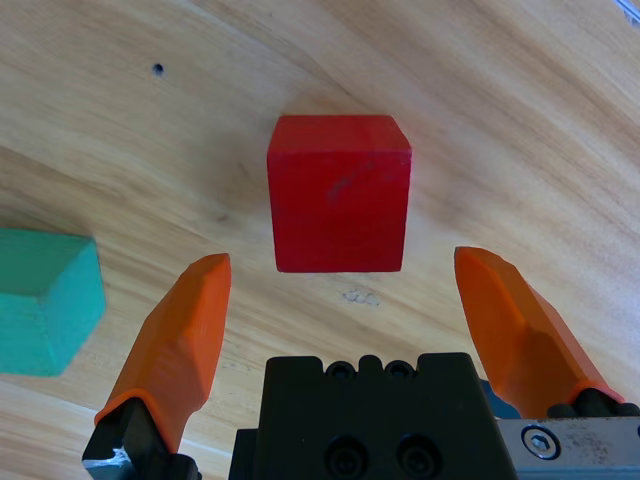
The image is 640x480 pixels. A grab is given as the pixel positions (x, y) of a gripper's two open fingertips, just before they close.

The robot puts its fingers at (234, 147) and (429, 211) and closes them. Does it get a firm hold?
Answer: Yes

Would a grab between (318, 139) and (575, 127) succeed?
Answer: No

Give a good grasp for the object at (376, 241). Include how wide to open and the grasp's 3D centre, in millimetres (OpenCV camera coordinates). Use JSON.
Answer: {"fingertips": [[249, 178], [423, 177]], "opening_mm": 62, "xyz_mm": [6, -23, 140]}

